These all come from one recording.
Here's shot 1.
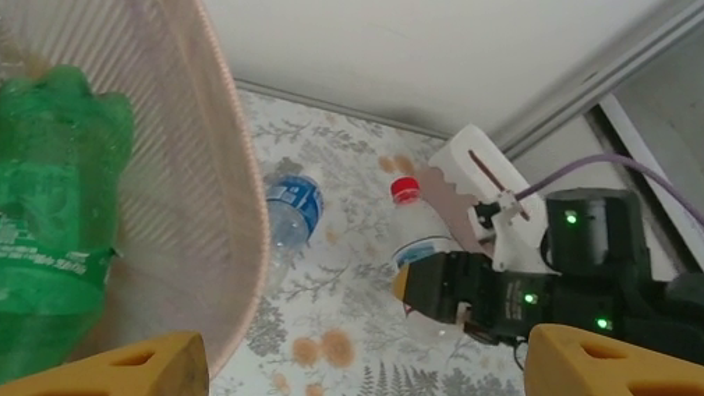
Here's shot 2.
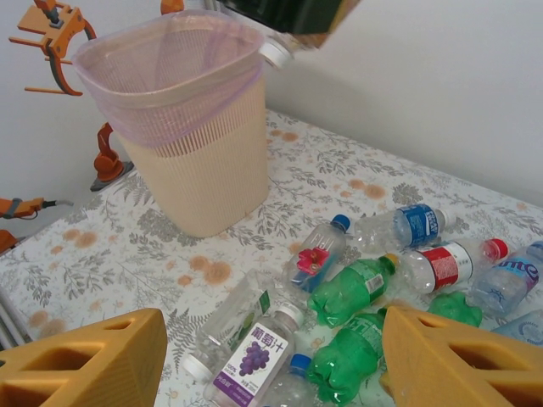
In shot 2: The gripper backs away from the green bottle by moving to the left.
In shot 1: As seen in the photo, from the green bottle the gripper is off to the right.
